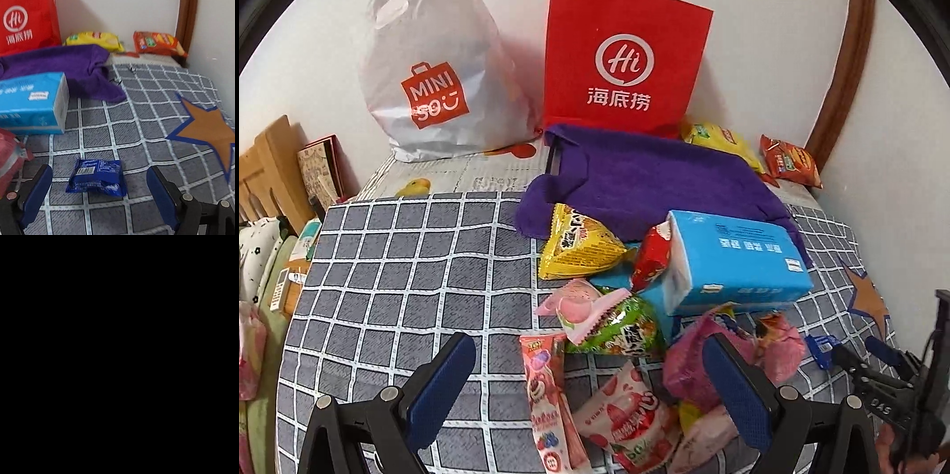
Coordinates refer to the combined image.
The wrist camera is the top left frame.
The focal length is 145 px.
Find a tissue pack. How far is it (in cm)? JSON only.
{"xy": [21, 103], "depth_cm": 16.4}
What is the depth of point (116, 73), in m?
0.298
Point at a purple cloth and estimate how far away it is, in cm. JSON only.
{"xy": [58, 67], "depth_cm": 32.8}
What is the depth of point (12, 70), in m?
0.342
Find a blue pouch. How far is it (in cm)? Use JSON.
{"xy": [96, 176], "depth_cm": 14.2}
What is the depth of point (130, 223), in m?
0.123
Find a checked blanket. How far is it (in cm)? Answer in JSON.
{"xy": [143, 114], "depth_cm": 22.2}
